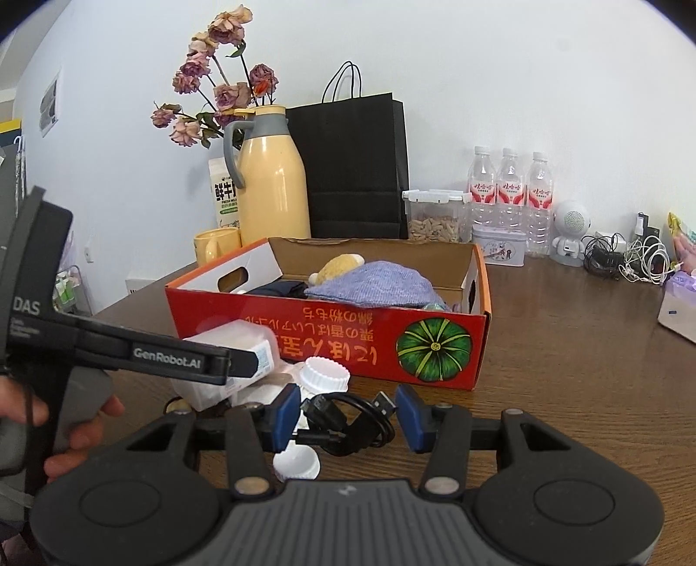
- the spot at pixel 125,114 distance from lens (mm): 846
- far object the spot at pixel 280,110 vs the spot at pixel 563,293: spot at pixel 280,110
- the spot at pixel 229,140 camera distance (mm): 467
- camera-nearest of the spot at pixel 124,244 and the spot at pixel 259,268: spot at pixel 259,268
- the spot at pixel 567,164 distance from lens (mm): 524
